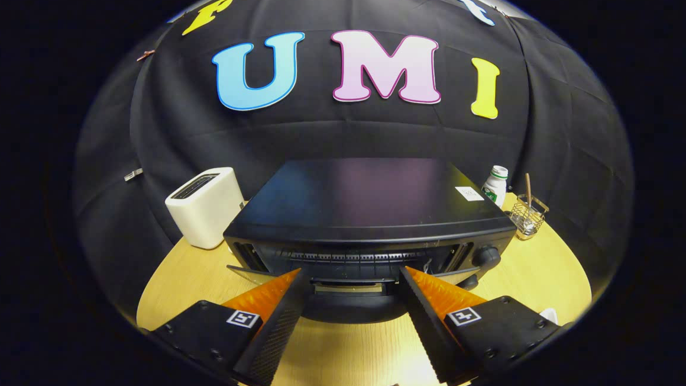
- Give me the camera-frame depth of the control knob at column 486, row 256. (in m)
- 0.156m
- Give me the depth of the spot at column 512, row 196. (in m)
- 0.506m
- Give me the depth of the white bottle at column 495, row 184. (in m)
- 0.306m
